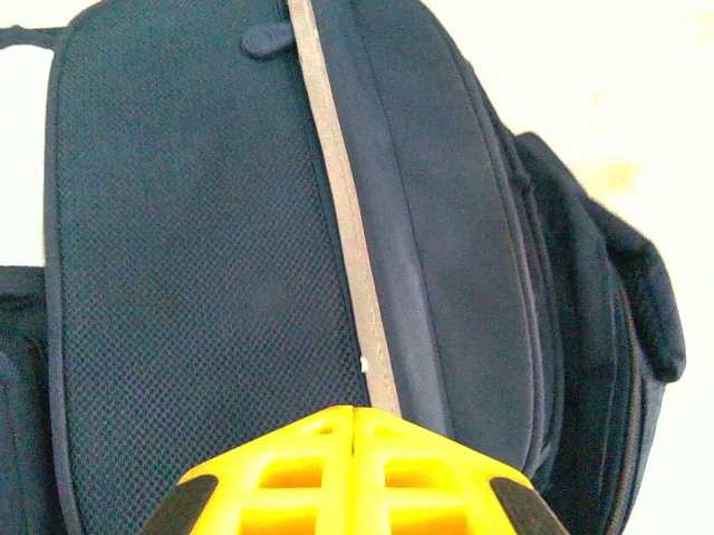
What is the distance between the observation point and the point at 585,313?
0.180 metres

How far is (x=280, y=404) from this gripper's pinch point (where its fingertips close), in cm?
5.7

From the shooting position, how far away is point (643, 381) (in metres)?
0.170

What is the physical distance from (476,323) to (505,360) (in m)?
0.015

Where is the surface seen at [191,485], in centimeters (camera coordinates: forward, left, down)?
(6.1, 2.2, 3.0)

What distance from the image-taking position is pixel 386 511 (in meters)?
0.057

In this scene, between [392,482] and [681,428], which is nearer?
[392,482]

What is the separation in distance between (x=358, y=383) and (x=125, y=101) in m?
0.143

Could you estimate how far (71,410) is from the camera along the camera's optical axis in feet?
0.466

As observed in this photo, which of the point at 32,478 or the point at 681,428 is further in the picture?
the point at 681,428

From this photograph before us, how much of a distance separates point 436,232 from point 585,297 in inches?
3.00

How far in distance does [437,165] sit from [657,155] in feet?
0.720

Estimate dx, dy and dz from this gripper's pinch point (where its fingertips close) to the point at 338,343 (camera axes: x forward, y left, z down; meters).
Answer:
(0.055, 0.005, -0.010)

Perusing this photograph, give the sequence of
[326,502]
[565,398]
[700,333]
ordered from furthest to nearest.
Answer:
[700,333], [565,398], [326,502]

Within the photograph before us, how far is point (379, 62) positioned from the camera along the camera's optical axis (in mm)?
172

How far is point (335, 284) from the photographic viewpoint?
6.01 inches

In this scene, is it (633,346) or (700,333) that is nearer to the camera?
(633,346)

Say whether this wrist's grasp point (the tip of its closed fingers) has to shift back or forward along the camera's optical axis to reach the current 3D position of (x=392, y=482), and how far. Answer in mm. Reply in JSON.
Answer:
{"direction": "back", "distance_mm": 22}

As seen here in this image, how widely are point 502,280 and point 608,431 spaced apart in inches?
2.94

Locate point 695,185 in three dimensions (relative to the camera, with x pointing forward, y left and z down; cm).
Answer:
(27.7, -22.1, -5.5)

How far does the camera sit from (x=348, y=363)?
0.485 feet

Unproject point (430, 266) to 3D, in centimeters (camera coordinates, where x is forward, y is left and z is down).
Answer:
(15.4, -2.8, -0.1)

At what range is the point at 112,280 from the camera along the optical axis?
0.154 metres

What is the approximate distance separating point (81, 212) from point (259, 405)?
0.319 ft

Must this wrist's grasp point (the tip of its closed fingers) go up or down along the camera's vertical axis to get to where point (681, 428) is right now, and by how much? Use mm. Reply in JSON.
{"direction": "down", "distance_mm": 45}

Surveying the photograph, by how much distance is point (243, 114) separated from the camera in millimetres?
170

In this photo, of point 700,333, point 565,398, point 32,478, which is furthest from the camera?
point 700,333
